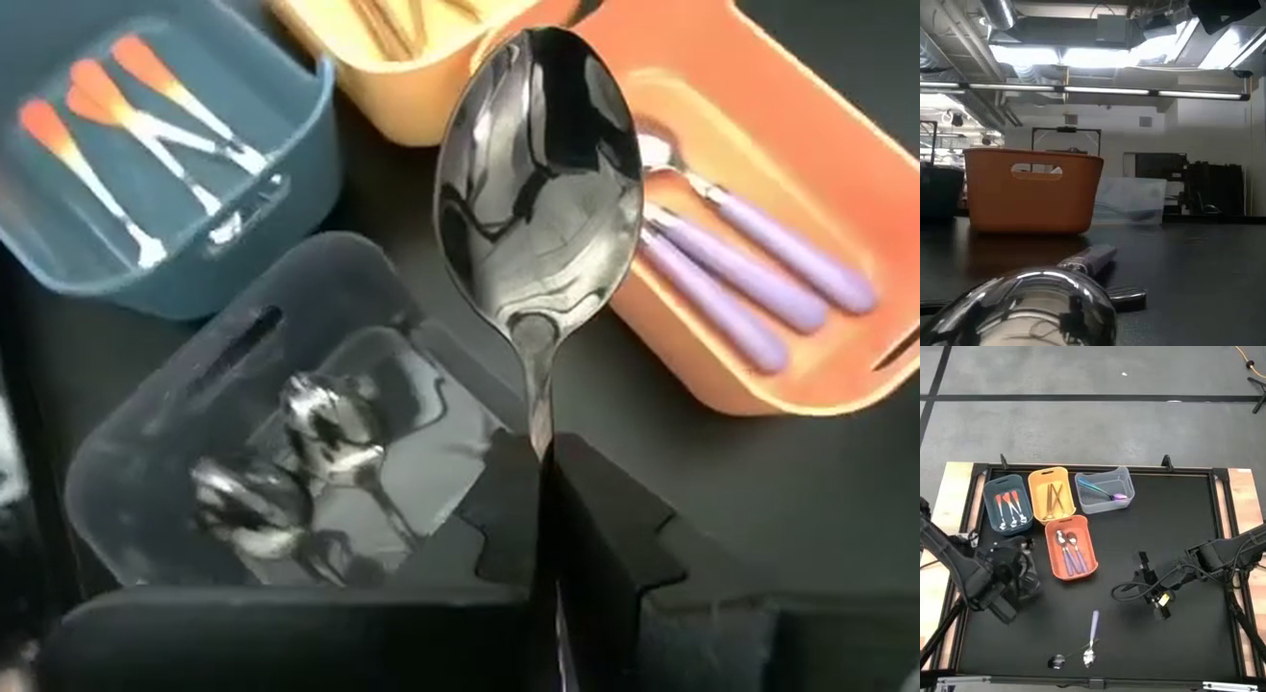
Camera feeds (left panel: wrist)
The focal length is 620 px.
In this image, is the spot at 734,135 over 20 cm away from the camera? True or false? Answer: True.
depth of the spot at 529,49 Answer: About 11.3 cm.
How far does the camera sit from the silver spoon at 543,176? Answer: About 11.0 cm.
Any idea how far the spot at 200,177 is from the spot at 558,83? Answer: About 28.0 cm.
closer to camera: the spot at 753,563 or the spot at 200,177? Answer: The spot at 753,563.
